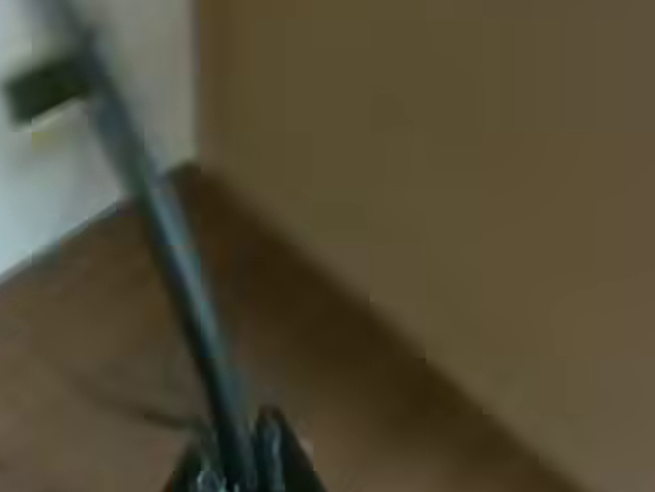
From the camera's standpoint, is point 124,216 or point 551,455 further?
point 124,216

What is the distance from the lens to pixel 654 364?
18.34 inches

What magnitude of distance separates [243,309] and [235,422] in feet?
1.91

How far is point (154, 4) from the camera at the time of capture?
49.4cm

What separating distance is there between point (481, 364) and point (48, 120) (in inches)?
19.04

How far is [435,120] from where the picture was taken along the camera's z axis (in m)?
0.49

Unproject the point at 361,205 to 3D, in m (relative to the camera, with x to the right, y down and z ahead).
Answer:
(0.034, -0.043, 0.613)

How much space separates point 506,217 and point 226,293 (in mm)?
324

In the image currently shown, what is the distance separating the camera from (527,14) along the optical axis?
1.303 ft

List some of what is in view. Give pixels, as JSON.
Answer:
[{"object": "dark cable", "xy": [143, 191]}]

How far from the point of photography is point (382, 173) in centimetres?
56.9

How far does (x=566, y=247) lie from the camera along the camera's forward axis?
467 millimetres

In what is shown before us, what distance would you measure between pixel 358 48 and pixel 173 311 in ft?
1.12

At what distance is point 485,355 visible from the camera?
59.6cm

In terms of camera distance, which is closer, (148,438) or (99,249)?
(148,438)

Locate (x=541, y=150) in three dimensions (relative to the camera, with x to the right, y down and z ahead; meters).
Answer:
(0.155, -0.070, 0.439)

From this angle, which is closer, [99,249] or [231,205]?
[99,249]

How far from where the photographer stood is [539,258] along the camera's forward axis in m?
0.49
